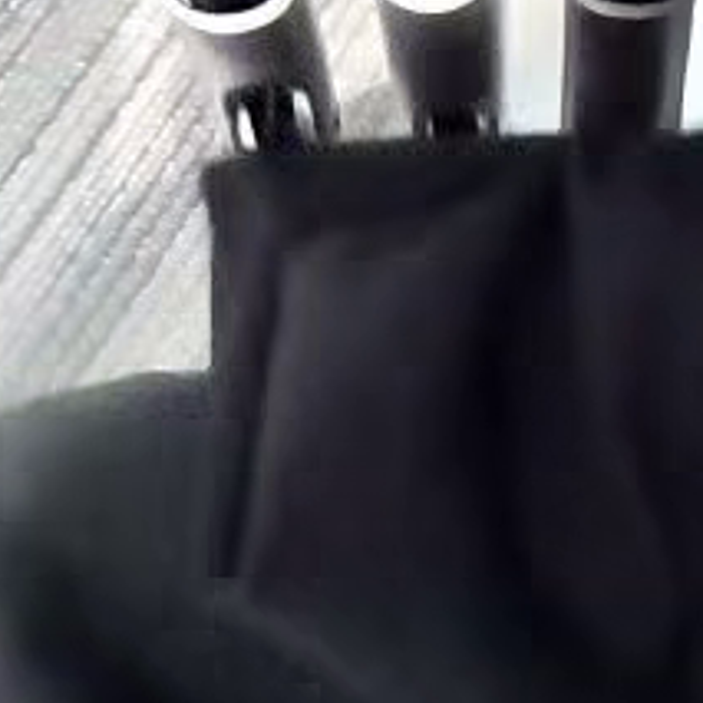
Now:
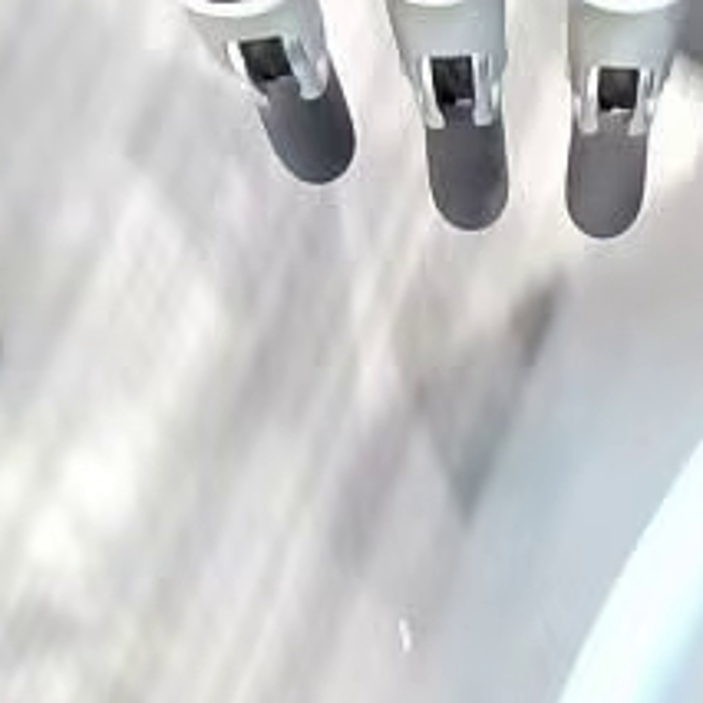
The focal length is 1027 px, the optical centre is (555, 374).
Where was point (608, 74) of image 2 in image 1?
moved
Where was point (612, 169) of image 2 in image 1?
moved
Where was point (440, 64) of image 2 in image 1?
moved
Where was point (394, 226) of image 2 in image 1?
out of view
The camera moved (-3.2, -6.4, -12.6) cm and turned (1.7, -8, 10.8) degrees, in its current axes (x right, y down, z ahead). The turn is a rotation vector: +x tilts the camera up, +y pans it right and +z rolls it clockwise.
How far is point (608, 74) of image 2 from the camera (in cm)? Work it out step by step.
In image 1: it moved, so can't triangulate
Depth by eye ≈ 12.2 cm
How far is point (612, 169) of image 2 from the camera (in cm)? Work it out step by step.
In image 1: it moved, so can't triangulate
Depth by eye ≈ 14.4 cm
